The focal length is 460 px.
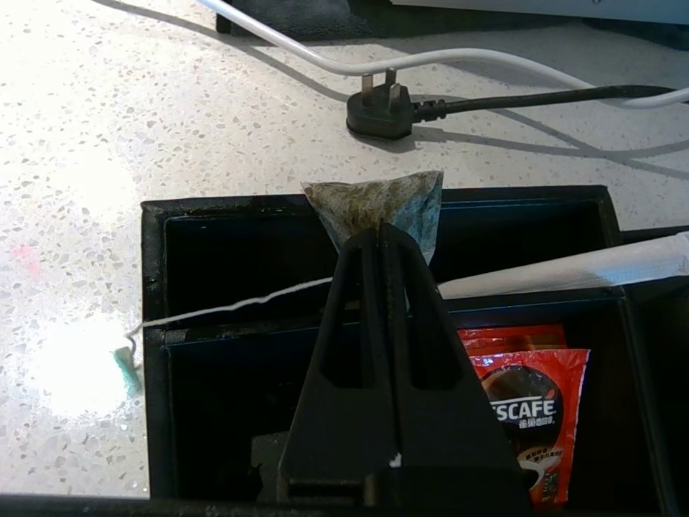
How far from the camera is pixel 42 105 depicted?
0.250m

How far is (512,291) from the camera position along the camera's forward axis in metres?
0.174

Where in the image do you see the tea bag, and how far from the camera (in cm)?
(381, 204), 13.5 cm

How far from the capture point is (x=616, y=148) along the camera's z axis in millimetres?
323

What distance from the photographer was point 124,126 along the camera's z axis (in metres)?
0.254

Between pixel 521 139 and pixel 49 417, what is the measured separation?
0.304 meters

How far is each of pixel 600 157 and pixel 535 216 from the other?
175 mm

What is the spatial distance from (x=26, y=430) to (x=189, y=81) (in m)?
0.201

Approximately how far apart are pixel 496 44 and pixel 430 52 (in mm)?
67

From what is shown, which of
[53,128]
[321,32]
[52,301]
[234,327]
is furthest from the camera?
[321,32]

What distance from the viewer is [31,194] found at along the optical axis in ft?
0.745

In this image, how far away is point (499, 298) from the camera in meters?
0.170

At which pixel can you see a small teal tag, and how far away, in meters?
(125, 362), 0.204 meters

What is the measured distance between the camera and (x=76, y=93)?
25.8 centimetres

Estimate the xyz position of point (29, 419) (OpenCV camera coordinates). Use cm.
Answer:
(-12.9, 6.6, 18.7)

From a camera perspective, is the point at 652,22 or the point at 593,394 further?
the point at 652,22

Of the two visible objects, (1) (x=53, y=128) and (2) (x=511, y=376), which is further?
(1) (x=53, y=128)

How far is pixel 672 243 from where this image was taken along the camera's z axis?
0.533ft

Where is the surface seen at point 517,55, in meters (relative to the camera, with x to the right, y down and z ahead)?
(0.125, -0.147, 0.337)

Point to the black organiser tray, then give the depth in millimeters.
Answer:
(156,288), 138 millimeters
